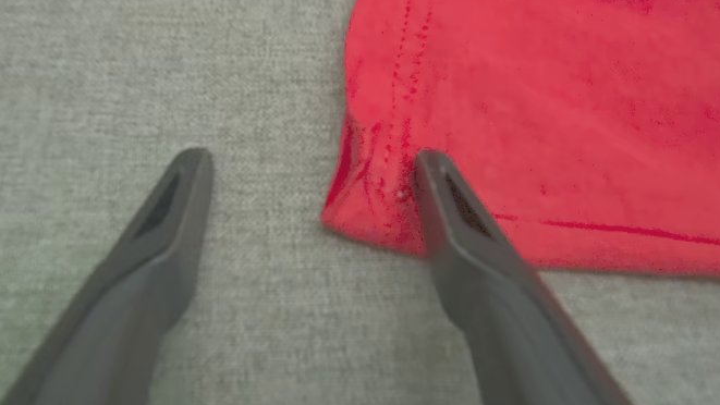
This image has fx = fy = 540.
Euclidean distance the spot at pixel (531, 162) to the spot at pixel (477, 66) (centimetres)	2.5
depth of the spot at pixel (209, 304) (centimetres)	9.3
distant one of the spot at pixel (503, 283), the spot at pixel (531, 162)	spot at pixel (531, 162)
d(the spot at pixel (345, 121), the spot at pixel (503, 283)) (centimetres)	4.8
the spot at pixel (121, 15) depth (centimetres)	11.5
the spot at pixel (121, 15) / the spot at pixel (554, 179) distance (centimetres)	10.2
the spot at pixel (477, 66) distance from viewpoint (centimetres)	11.8
